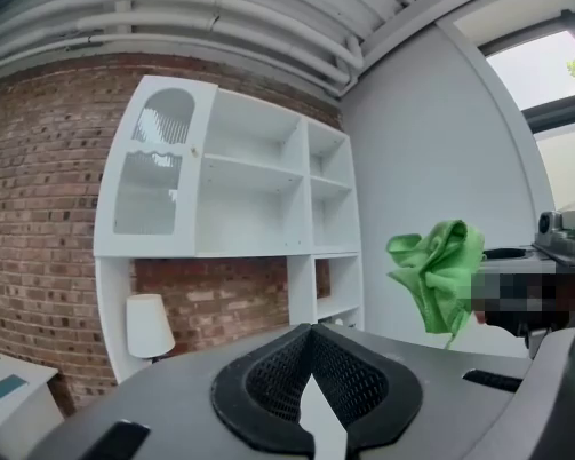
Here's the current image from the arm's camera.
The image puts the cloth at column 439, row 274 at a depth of 0.108 m.
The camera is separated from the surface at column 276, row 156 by 0.920 m.
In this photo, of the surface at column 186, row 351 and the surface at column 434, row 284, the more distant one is the surface at column 186, row 351.
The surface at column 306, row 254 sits 0.675 m from the camera.
